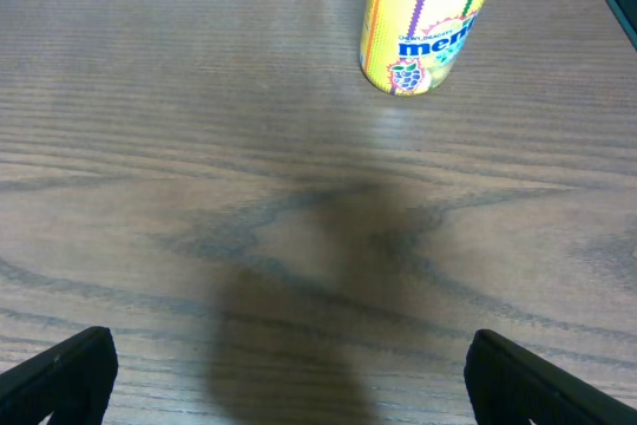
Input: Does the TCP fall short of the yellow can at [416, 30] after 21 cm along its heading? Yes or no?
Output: No
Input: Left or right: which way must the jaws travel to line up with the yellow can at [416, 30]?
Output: Right
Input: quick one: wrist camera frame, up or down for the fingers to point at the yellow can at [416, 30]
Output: Up
